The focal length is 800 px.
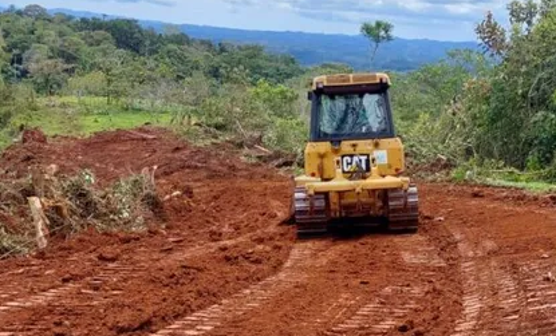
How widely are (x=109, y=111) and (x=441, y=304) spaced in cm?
3495

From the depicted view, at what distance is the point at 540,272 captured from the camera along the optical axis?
7.72 m

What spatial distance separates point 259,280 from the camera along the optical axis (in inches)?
343

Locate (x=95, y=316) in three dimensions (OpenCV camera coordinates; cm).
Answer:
(-158, 130, 715)

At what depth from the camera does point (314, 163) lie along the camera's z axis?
444 inches

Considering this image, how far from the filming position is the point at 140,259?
32.0ft

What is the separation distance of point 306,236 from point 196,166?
410 inches

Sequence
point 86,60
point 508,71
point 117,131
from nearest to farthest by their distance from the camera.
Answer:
point 508,71, point 117,131, point 86,60

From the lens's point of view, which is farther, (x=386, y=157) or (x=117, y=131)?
(x=117, y=131)

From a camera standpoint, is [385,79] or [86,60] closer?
[385,79]

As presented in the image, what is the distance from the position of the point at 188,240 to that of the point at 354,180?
2474 mm

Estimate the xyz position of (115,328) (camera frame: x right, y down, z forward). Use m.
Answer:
(-1.34, 1.34, 6.79)

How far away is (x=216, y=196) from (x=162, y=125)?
48.6 feet

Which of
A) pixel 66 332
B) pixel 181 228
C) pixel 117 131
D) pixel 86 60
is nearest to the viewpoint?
pixel 66 332

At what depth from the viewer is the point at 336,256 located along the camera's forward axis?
9883mm

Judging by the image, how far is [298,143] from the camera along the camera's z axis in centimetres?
2411

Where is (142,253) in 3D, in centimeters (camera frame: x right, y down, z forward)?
(-167, 107, 1014)

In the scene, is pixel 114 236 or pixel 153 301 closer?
pixel 153 301

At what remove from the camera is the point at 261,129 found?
87.0 ft

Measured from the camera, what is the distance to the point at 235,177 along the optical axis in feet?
66.9

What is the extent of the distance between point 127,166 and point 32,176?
8761 mm

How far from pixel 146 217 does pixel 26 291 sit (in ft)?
14.5

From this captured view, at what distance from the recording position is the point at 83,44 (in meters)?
68.5
